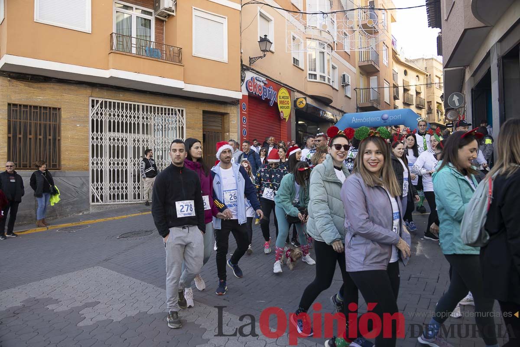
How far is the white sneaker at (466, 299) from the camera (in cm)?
422.7
